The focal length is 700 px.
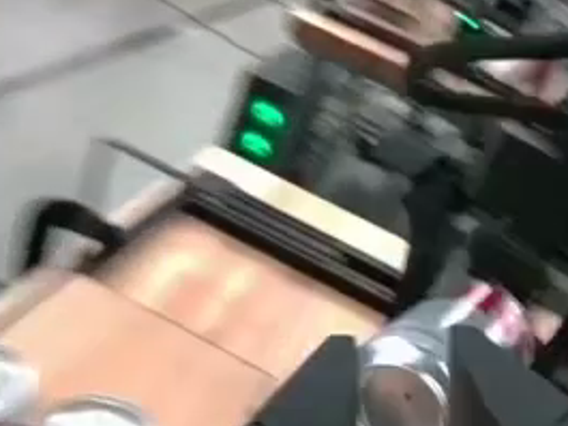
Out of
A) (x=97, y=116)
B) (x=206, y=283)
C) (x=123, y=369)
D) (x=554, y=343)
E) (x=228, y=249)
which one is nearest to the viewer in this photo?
(x=554, y=343)

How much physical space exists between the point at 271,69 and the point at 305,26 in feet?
2.186

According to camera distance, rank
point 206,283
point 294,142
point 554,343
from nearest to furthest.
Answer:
point 554,343 → point 206,283 → point 294,142

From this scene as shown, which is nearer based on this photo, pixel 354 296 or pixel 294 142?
pixel 354 296

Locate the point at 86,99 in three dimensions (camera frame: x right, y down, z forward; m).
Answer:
(-0.828, -0.477, 3.003)

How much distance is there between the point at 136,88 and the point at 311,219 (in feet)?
8.251

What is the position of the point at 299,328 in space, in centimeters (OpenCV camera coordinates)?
(1.7, 12.2, 72.5)

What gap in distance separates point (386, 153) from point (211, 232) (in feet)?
1.559

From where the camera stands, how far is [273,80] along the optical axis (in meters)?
2.390

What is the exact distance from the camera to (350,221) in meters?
0.927

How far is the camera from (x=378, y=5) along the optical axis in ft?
6.874

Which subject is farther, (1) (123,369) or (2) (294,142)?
(2) (294,142)

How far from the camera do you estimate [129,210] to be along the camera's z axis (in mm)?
786

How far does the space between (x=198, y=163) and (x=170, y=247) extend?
0.589 ft

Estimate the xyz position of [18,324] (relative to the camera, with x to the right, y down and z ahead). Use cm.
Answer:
(-20.6, 8.7, 54.5)

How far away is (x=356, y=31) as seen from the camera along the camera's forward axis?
1.886m

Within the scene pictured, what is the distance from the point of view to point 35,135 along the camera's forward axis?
261.7 centimetres

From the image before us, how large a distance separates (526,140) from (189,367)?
35.8cm

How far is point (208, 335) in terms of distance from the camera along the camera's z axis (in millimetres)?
670

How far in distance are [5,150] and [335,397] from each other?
258.7 centimetres

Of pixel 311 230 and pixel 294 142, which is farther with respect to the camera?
pixel 294 142

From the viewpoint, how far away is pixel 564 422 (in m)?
0.069

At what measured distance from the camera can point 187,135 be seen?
3019 mm
